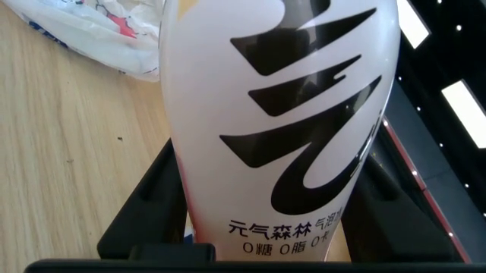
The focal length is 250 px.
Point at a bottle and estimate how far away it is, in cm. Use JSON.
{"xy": [277, 65], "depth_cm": 5.5}
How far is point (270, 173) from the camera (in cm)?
6.6
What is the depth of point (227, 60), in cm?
5.6
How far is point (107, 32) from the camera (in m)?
0.212
